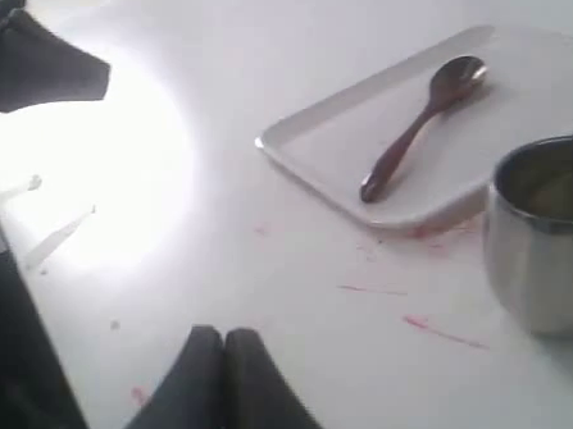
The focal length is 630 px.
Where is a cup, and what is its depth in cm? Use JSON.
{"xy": [560, 196], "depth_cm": 30.0}
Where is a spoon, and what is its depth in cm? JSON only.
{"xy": [460, 77], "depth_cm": 51.3}
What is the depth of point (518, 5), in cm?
63.0
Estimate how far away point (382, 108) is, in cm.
53.7
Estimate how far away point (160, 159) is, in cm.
58.0
